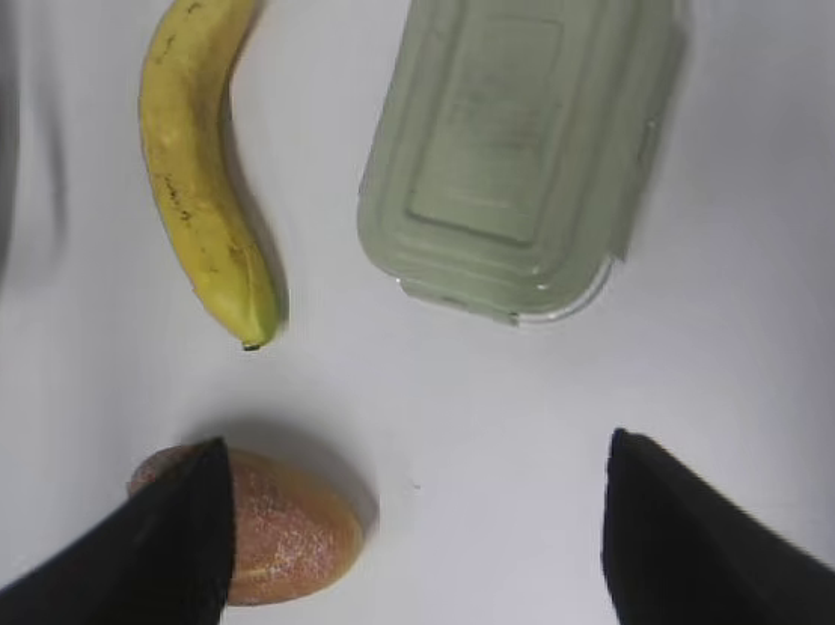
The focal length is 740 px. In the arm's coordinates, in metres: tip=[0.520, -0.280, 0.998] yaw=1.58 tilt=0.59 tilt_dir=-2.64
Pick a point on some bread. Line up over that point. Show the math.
Bread: at (293, 533)
Spot straight below the gripper: (555, 432)
Gap right in the image ≈ -0.102 m
Gap up in the image ≈ -0.040 m
Image right, in the arm's axes = (cos(yaw), sin(yaw)) = (cos(1.58), sin(1.58)) = (-0.009, 1.000)
Image up, in the arm's axes = (-sin(yaw), cos(yaw)) = (-1.000, -0.009)
Move = gap right × image right + gap up × image up = -0.102 × (-0.009, 1.000) + (-0.040) × (-1.000, -0.009) = (0.041, -0.102) m
New position = tip + move = (0.520, -0.280) + (0.041, -0.102) = (0.561, -0.382) m
Length of the move = √(0.041² + (-0.102)²) = 0.110 m
Lined up to begin with (within 0.02 m)? 0.110 ≥ 0.02, so no
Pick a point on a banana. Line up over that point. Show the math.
Banana: at (202, 181)
Spot straight below the gripper: (555, 432)
Gap right in the image ≈ -0.162 m
Gap up in the image ≈ 0.120 m
Image right, in the arm's axes = (cos(yaw), sin(yaw)) = (cos(1.58), sin(1.58)) = (-0.009, 1.000)
Image up, in the arm's axes = (-sin(yaw), cos(yaw)) = (-1.000, -0.009)
Move = gap right × image right + gap up × image up = -0.162 × (-0.009, 1.000) + 0.120 × (-1.000, -0.009) = (-0.119, -0.163) m
New position = tip + move = (0.520, -0.280) + (-0.119, -0.163) = (0.401, -0.443) m
Length of the move = √((-0.119)² + (-0.163)²) = 0.202 m
Lined up to begin with (within 0.02 m)? 0.202 ≥ 0.02, so no
